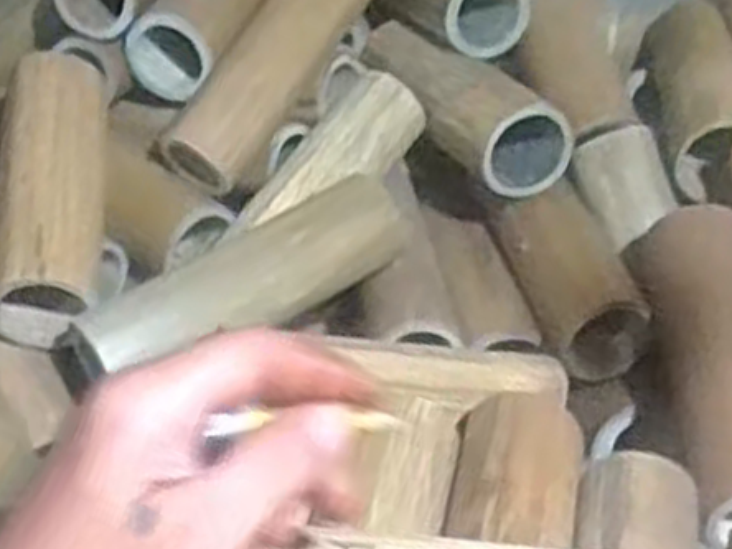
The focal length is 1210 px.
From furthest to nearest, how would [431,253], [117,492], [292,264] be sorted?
[431,253] > [292,264] > [117,492]

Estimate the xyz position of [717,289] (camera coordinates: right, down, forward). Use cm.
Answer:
(17.4, 0.8, 61.2)

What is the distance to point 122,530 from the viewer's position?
0.314 m

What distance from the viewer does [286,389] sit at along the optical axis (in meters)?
0.355

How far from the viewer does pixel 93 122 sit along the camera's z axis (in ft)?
2.297

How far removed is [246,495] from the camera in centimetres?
33.3

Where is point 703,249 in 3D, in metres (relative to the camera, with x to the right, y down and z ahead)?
(0.170, -0.012, 0.625)

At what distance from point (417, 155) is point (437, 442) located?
272 millimetres

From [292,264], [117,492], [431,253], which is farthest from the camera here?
[431,253]

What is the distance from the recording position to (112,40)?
0.771 m

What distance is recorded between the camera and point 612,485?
53.1 cm

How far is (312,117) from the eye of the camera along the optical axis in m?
0.737

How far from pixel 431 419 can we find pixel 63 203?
22.8cm

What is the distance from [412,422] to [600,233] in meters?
0.204

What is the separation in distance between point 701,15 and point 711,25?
0.020 m

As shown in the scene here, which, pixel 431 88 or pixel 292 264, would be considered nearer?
pixel 292 264

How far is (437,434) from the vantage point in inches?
21.53

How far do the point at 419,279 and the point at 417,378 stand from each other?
0.144 meters

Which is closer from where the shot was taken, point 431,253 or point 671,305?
point 671,305

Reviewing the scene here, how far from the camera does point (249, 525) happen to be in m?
0.331

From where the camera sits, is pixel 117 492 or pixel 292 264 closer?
pixel 117 492

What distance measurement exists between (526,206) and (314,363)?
36.5cm

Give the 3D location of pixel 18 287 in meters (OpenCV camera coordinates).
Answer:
(-0.172, 0.007, 0.589)
